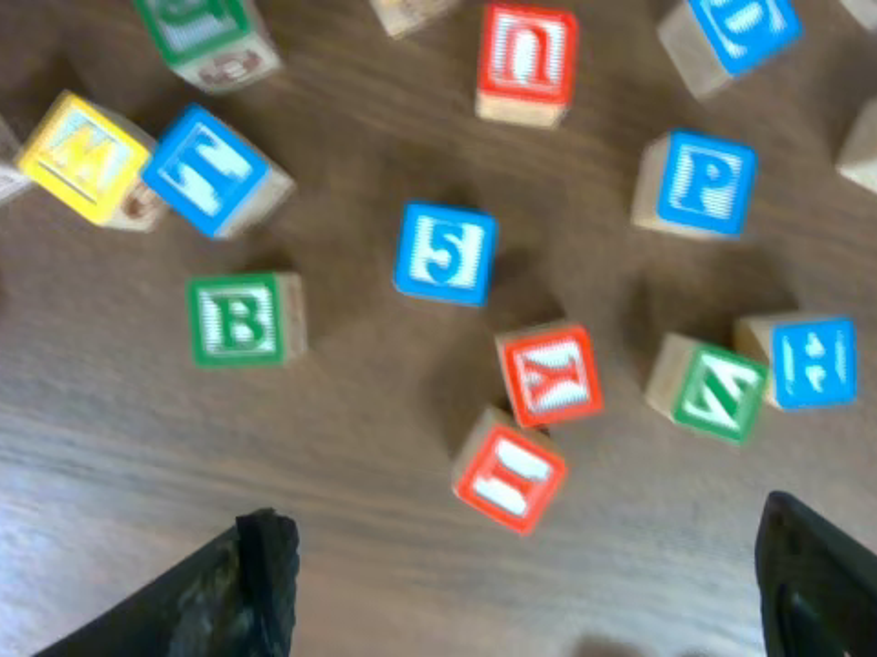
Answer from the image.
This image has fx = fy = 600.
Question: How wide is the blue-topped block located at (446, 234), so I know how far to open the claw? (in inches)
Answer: roughly 1.2 inches

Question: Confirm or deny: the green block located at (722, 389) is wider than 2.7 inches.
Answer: nope

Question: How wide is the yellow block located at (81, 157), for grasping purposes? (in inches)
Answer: roughly 1.3 inches

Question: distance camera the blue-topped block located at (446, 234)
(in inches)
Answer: roughly 7.8 inches

